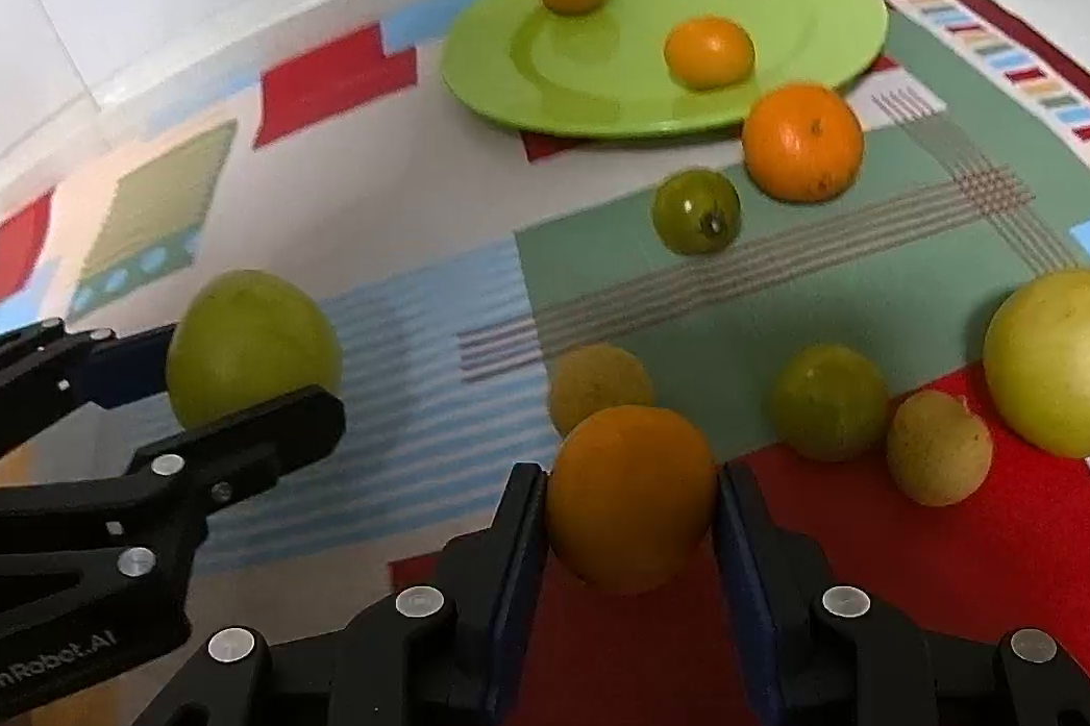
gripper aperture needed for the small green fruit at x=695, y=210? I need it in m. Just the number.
0.028

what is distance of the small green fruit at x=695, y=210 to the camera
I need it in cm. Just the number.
19.4

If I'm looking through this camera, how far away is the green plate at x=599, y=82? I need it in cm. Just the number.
28.0

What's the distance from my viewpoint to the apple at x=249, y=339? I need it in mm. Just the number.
133

